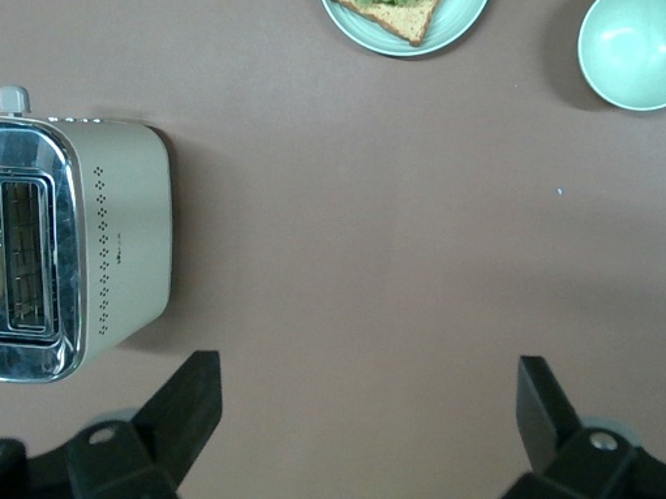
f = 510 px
### From where this photo was taken, how far away is the toaster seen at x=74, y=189?
The depth at the toaster is 453 mm.

### From the wrist camera, does the toaster show up left or right of the gripper?
Measured against the claw, the toaster lies left.

### How much up or down, in end-effector terms, separates the jaws' aim from the toaster?
In the wrist view, the vertical jog that puts the tool tip in line with the toaster is 39 mm up.

